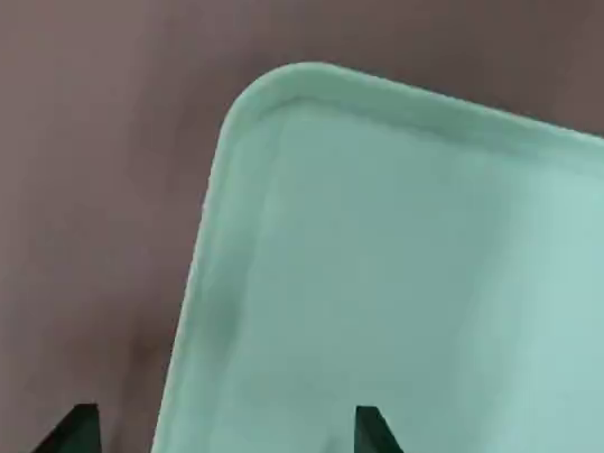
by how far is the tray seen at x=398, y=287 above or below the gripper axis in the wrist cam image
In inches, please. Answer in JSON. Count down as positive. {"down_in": -1.6}
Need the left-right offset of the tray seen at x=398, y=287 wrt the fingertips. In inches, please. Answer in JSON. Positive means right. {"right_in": 2.7}
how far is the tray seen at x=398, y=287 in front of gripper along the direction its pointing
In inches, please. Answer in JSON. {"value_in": 1.3}
